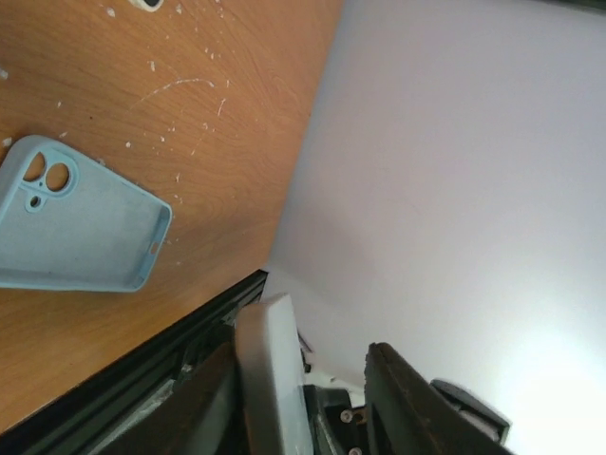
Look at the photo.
Is distance camera to the light blue phone case @ x=85, y=233 smaller than 50 centimeters?
yes
Point x=265, y=172 is how far from point x=499, y=393? Give it in cm.
About 68.6 centimeters apart.
Give me the range from the camera to point x=499, y=393. Give it in cm.
I'd estimate 79.3 centimeters.
How far is the light blue phone case @ x=85, y=233 located from point x=356, y=279? Give it in cm.
Close to 65.5 centimeters.
closer to camera: point x=136, y=48 or point x=265, y=172?
It looks like point x=136, y=48 is nearer.
